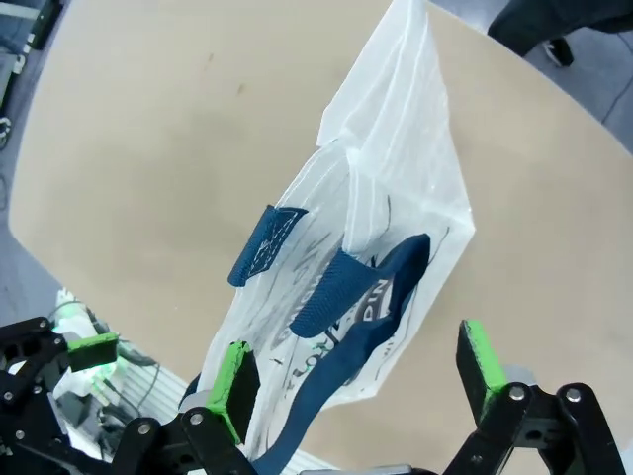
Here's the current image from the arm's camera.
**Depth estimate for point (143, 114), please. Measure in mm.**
About 400 millimetres.

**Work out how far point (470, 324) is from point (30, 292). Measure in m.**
About 2.566 metres.

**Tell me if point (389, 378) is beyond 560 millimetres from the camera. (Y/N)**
N.

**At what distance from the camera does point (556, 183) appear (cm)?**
About 33.3 centimetres.

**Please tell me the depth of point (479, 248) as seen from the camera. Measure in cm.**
About 36.8 centimetres.

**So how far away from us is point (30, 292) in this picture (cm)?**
About 178.7 centimetres.

